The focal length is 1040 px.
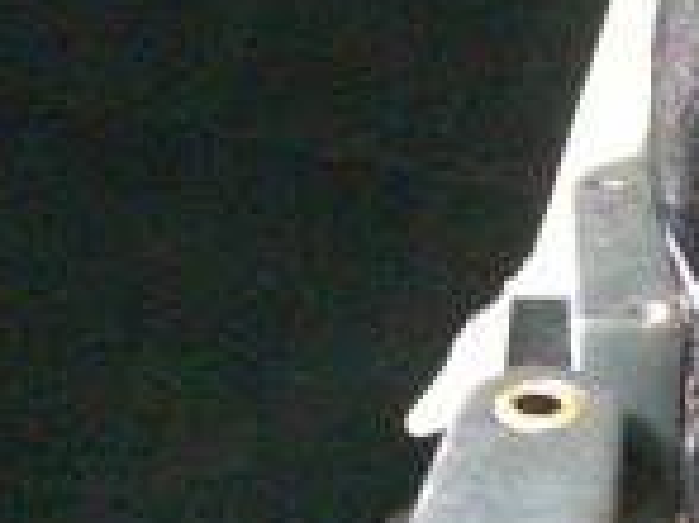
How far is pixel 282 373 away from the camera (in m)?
1.333

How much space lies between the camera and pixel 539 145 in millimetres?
1322

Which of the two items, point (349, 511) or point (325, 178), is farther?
point (349, 511)

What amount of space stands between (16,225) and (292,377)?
14.36 inches

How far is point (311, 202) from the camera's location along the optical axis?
1264 millimetres

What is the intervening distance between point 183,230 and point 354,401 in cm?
32.1

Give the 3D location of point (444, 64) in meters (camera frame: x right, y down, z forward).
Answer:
(0.116, -0.239, 1.247)

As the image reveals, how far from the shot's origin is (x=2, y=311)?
3.980 feet

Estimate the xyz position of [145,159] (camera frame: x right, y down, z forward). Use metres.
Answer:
(-0.215, -0.114, 1.195)

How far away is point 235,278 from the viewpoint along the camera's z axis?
4.174 ft

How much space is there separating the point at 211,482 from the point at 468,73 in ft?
1.951

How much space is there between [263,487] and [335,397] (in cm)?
14.3

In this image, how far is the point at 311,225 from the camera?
4.179ft

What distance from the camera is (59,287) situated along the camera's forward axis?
1221 millimetres

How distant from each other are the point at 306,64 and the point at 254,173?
140 mm

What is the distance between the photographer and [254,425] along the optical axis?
1.348m

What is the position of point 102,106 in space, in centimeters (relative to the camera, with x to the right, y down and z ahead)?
(-25.4, -16.6, 116.4)

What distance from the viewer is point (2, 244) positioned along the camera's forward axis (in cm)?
118.8

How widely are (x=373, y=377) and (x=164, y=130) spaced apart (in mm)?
416
